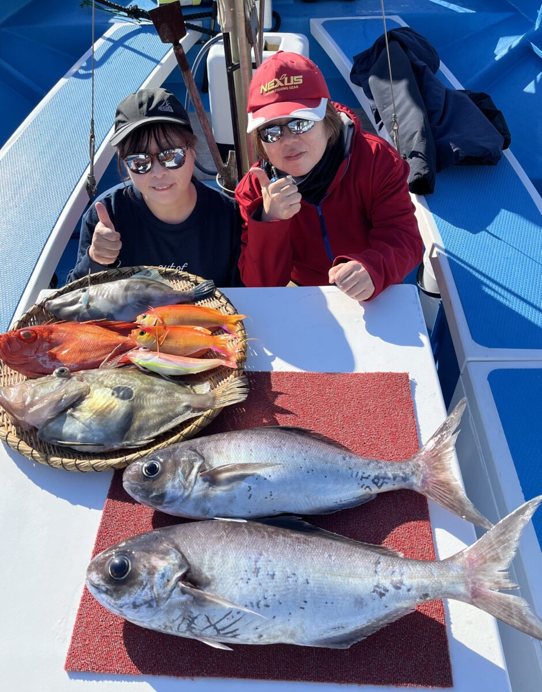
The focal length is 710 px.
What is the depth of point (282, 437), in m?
1.291
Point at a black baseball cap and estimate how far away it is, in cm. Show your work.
Location: (147, 112)
Opposite edges: (115, 120), (180, 104)
Apparent size = sqrt((180 - 115)**2 + (120 - 104)**2) = 67 px
Actual size ~ 16.2 cm
Depth = focal length * actual size / apparent size = 710 * 16.2 / 67 = 171.7 cm
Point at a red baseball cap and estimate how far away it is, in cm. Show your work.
Location: (286, 90)
Opposite edges: (247, 104), (323, 76)
Apparent size = sqrt((323 - 247)**2 + (104 - 76)**2) = 81 px
Actual size ~ 19.0 cm
Depth = focal length * actual size / apparent size = 710 * 19.0 / 81 = 166.5 cm
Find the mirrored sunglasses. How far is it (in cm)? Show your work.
Location: (162, 158)
Opposite edges: (126, 165), (185, 155)
Apparent size = sqrt((185 - 126)**2 + (165 - 155)**2) = 60 px
Actual size ~ 14.2 cm
Depth = focal length * actual size / apparent size = 710 * 14.2 / 60 = 168.0 cm
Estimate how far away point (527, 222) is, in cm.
219.0
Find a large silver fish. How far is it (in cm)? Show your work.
Location: (289, 474)
Opposite edges: (123, 480), (452, 471)
Apparent size = sqrt((452 - 123)**2 + (480 - 471)**2) = 329 px
Actual size ~ 57.6 cm
Depth = focal length * actual size / apparent size = 710 * 57.6 / 329 = 124.3 cm
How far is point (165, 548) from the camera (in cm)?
113.9
